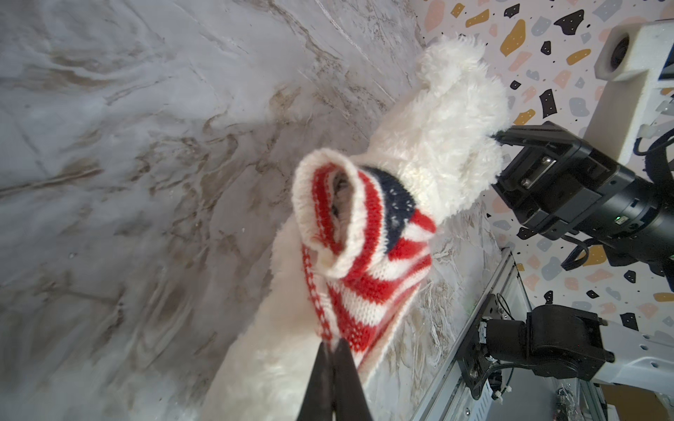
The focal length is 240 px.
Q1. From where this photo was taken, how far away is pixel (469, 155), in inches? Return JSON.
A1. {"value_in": 7.2}

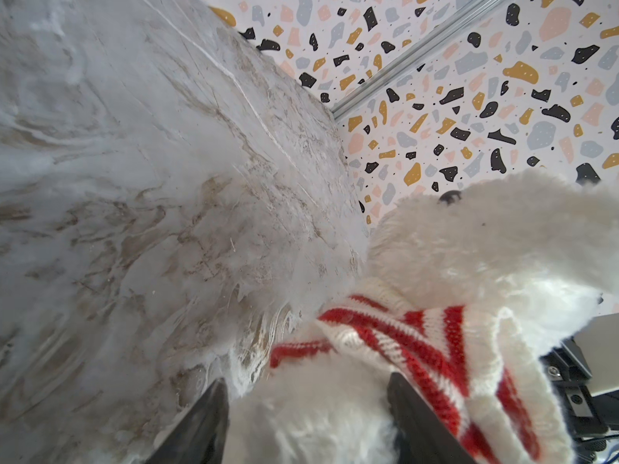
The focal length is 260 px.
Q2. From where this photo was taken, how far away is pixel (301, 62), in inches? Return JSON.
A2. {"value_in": 26.3}

